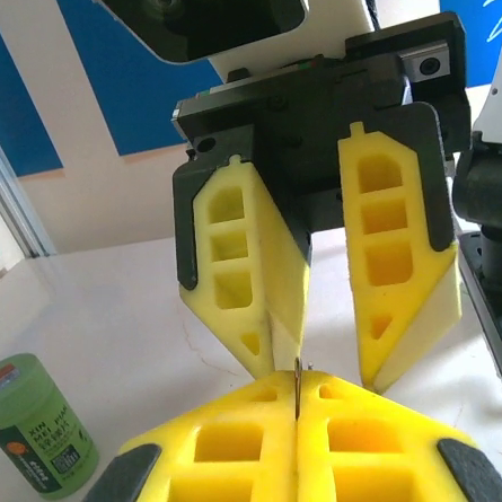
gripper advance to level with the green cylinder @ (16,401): 15 cm
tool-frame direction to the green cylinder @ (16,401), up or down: Down
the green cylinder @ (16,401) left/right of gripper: Left
